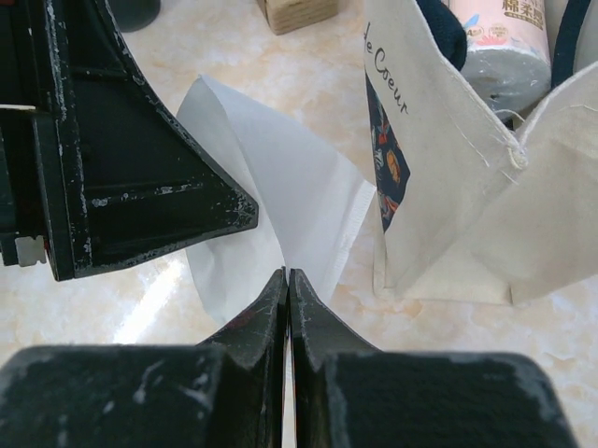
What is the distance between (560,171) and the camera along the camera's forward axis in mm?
202

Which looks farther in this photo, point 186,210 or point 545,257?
point 545,257

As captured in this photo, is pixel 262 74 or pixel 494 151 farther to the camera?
pixel 262 74

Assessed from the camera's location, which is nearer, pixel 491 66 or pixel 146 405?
pixel 146 405

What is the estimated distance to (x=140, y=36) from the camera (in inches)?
20.10

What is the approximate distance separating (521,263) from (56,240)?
1.030ft

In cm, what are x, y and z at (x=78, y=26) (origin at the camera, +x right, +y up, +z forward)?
(-6.4, 5.9, 10.6)

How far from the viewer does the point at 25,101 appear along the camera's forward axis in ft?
0.36

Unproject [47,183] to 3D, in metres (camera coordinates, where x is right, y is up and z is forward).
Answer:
(-0.071, 0.012, 0.102)

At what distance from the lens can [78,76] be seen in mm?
108

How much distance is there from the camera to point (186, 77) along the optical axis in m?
0.48

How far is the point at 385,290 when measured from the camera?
36.3 centimetres

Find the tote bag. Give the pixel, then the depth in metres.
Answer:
[448,187], 0.199 metres

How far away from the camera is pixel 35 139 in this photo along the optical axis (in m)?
0.10

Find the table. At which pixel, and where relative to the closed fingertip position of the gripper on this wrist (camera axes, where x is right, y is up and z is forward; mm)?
(187,56), offset (-147, 251, 343)

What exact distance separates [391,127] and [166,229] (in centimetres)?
18.0

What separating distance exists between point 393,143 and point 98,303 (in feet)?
1.10

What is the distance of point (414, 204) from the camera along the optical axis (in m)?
0.26

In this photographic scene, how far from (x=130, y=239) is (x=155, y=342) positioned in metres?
0.27

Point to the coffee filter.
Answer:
(280,187)
